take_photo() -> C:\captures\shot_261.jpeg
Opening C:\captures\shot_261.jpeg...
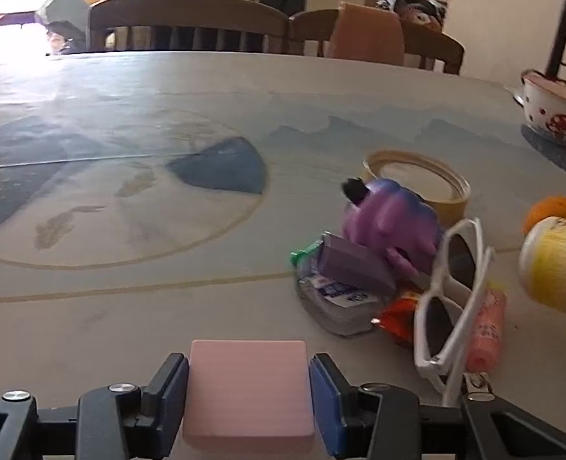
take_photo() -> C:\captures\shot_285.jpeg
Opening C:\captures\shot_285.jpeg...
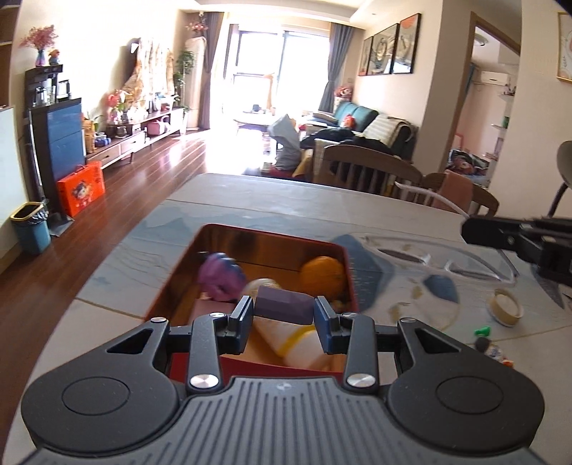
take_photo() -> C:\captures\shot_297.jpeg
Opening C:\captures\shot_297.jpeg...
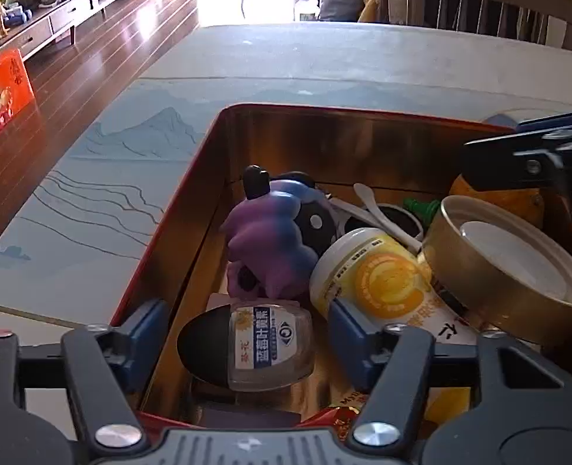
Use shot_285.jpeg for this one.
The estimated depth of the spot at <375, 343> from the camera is 8 centimeters.
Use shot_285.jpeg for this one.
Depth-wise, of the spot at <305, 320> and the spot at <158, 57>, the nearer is the spot at <305, 320>.
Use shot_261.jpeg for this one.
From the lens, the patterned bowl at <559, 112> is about 51 centimeters away.
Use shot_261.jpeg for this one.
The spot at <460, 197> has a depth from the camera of 31 centimeters.
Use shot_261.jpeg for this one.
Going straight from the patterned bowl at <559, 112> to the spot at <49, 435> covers 60 centimeters.
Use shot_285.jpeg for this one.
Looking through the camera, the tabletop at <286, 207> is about 54 centimeters away.
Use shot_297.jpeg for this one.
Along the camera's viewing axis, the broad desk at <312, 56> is 45 centimeters out.
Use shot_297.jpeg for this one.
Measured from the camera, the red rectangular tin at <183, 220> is 19 centimeters away.
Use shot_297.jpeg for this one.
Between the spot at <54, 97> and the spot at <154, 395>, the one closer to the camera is the spot at <154, 395>.
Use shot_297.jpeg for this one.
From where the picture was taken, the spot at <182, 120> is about 35 centimeters away.
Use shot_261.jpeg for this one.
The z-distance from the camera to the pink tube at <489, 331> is 21 centimeters.
